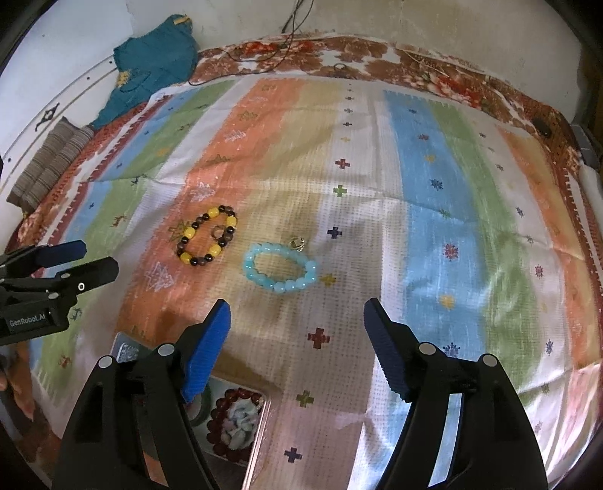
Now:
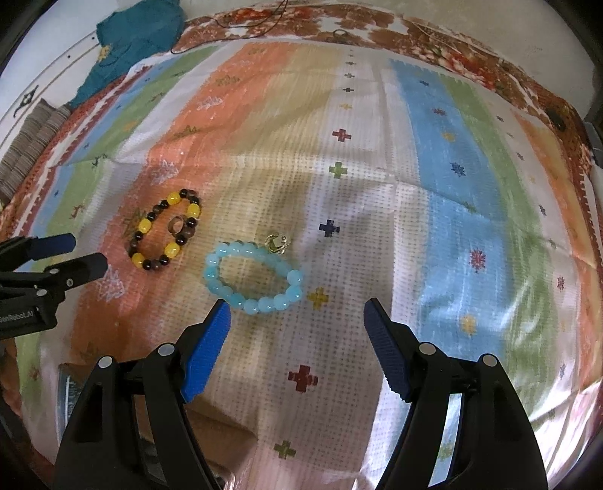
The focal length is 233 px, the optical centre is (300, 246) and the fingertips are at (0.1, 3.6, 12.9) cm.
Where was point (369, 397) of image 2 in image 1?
[369, 349]
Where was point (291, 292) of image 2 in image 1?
[308, 276]
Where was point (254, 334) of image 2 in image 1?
[281, 307]
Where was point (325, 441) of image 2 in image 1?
[337, 388]
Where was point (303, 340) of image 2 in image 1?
[318, 309]
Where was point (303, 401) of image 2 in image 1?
[319, 356]
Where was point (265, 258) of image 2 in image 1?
[289, 254]
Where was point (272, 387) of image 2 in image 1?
[295, 347]
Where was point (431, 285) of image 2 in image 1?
[412, 270]
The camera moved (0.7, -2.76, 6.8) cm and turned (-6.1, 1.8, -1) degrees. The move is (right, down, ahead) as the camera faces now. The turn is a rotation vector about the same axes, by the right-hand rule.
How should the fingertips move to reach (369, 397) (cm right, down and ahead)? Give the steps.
Match in image 1: (369, 349)
Lens distortion: too large to triangulate
Estimated depth ≈ 12.6 cm
Right of the camera ≈ 4.6 cm
Down from the camera ≈ 10.1 cm
From the fingertips = (right, down, depth) - fingertips = (4.6, 10.1, 12.6) - (0.1, 3.6, 12.9) = (4.5, 6.5, -0.3) cm
Between the fingers? no
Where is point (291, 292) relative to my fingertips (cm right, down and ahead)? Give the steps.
Match in image 1: (308, 276)
Lens distortion: small
With the camera's turn undone = (308, 276) rotated by (6.1, -1.8, 1) degrees = (300, 251)
Parallax in y = 251 - 292 = -41 px
Pixels from centre = 251 - 246 = 5 px
Depth = (focal length * move down - pixels from centre * move ahead) / parallax = (233 * (-2.76) - 5 * 6.8) / (-41) = (-643.08 - 34) / (-41) = -677.08 / (-41) = 16.5 cm
Right of the camera = (x - centre x) * depth / focal length = (291 - 300) * 16.5 / 233 = -0.6 cm
Down from the camera = (y - centre y) * depth / focal length = (292 - 246) * 16.5 / 233 = 3.3 cm
From the fingertips = (right, down, depth) - fingertips = (-0.6, 3.3, 16.5) - (0.1, 3.6, 12.9) = (-0.7, -0.3, 3.6) cm
Between the fingers? no
